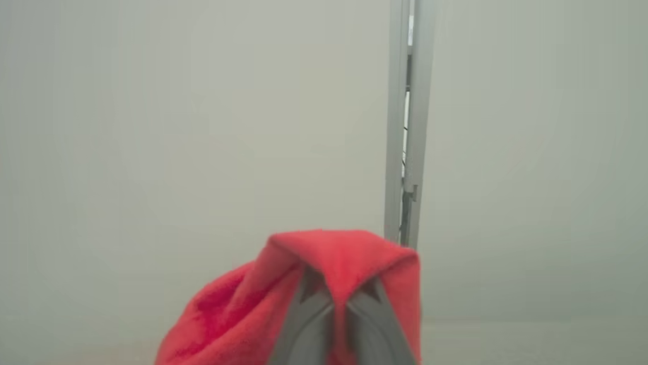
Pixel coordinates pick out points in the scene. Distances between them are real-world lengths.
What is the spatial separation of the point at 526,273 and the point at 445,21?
1.770ft

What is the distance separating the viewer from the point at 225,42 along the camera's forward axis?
2.091 feet

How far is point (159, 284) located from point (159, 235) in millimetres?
115

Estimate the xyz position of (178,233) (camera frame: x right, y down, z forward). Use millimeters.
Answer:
(-297, 106, 718)

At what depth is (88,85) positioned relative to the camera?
661 mm

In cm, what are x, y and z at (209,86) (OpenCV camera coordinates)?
(-20.3, -16.9, 65.4)

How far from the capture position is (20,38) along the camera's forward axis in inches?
25.42

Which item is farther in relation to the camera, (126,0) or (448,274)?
(448,274)

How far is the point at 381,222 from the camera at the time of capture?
69.9cm

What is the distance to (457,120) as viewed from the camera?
0.66 m

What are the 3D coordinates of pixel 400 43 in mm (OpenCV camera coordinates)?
(134, -242, 630)

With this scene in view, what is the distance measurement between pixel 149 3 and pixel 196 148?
24.9 cm

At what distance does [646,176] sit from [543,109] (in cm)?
27.3

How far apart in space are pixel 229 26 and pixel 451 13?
1.257ft

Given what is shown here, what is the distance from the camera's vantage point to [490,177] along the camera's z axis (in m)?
0.68

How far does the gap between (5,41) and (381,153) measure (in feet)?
2.30

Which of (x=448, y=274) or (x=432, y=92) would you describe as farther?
(x=448, y=274)

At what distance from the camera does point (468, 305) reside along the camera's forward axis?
0.74 metres

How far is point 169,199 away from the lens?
0.70 metres

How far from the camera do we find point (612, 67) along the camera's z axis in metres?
0.62
